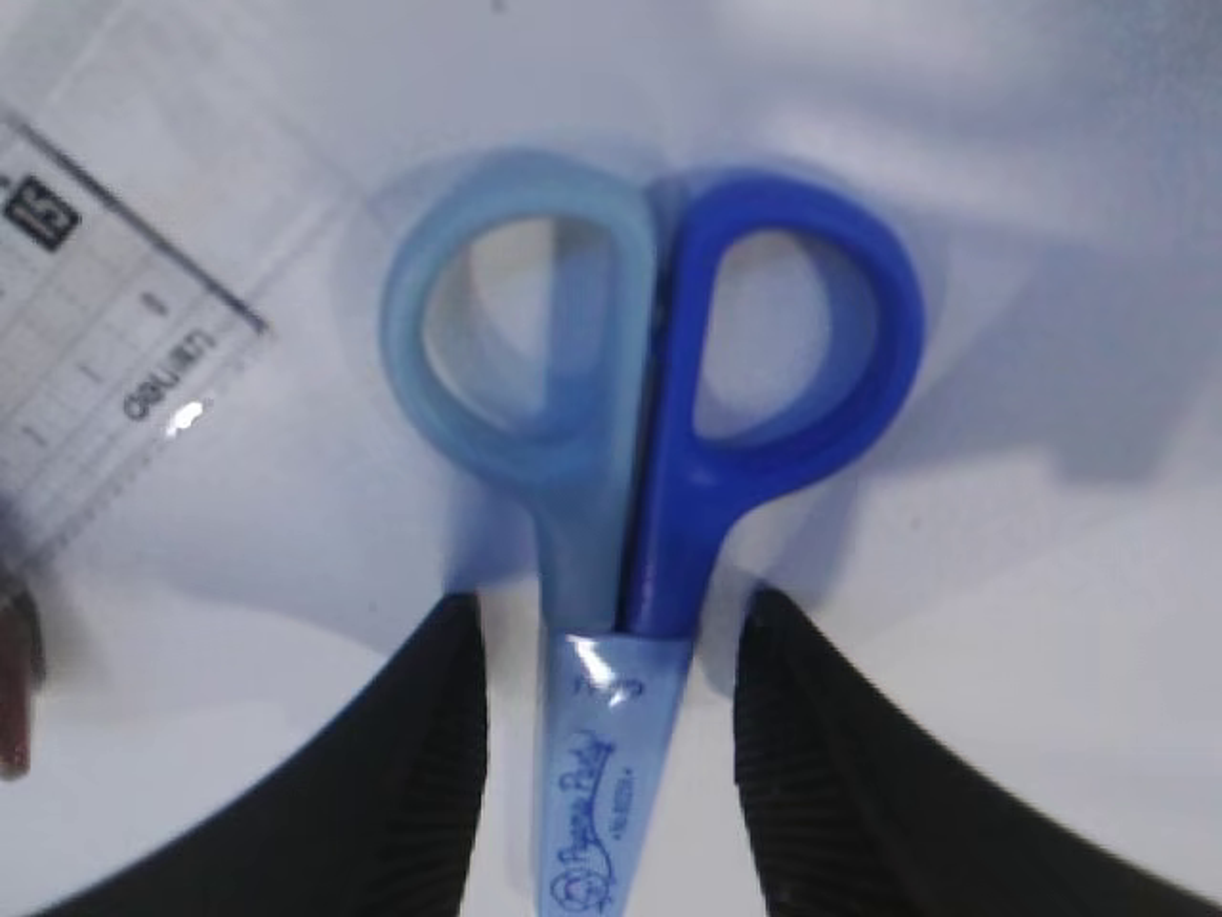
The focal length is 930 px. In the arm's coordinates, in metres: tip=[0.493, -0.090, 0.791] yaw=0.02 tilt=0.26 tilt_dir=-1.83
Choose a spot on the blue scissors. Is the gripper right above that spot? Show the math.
Blue scissors: pixel (640, 480)
Where the gripper would land: (604, 620)
Offset right in the image ≈ 0.004 m
Offset up in the image ≈ 0.027 m
Image right, in the arm's axes = (cos(yaw), sin(yaw)) = (cos(0.02), sin(0.02)) = (1.000, 0.020)
Image up, in the arm's axes = (-sin(yaw), cos(yaw)) = (-0.020, 1.000)
Move = offset right * image right + offset up * image up = 0.004 * (1.000, 0.020) + 0.027 * (-0.020, 1.000) = (0.003, 0.027) m
Target = tip + move = (0.493, -0.090) + (0.003, 0.027) = (0.496, -0.063) m
Distance to move = sqrt(0.003^2 + 0.027^2) = 0.027 m
Lined up (within 0.02 m)? 0.027 >= 0.02, so no
